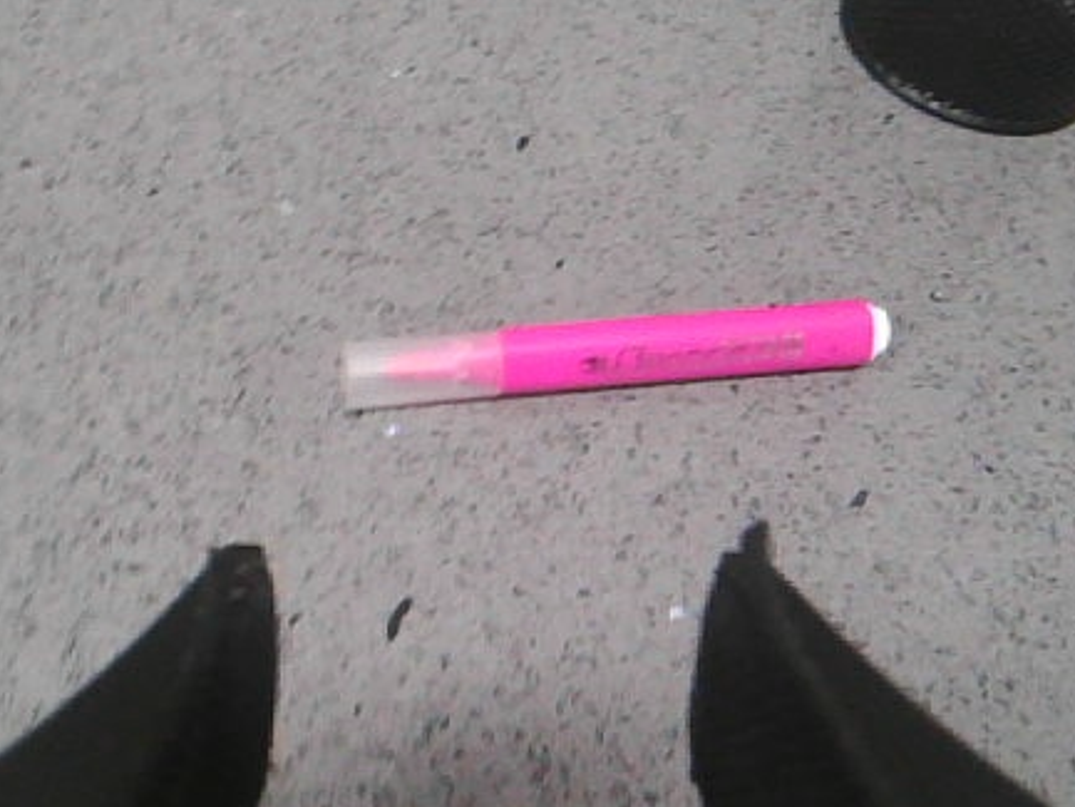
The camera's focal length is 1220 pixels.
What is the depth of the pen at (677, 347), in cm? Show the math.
Physical size ≈ 13.1 cm
Opposite edges: (342, 376), (889, 329)
Size in pixels = √((889 − 342)² + (376 − 329)²) = 549 px
Distance from the camera = focal length × physical size / size in pixels = 1220 × 13.1 / 549 = 29.1 cm
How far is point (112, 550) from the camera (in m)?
0.246
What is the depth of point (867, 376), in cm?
30.1
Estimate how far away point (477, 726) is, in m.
0.235
